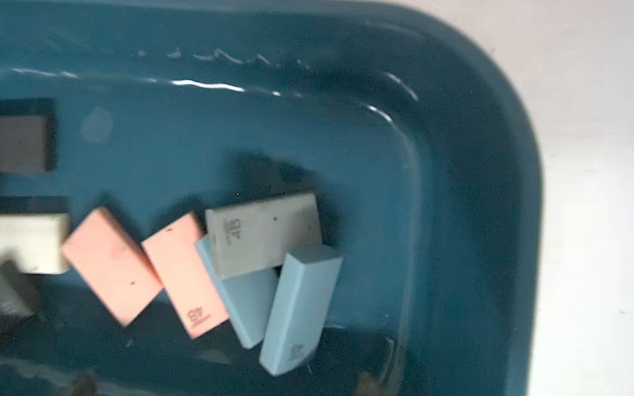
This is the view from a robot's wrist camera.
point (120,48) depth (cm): 16
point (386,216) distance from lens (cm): 19
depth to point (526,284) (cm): 13
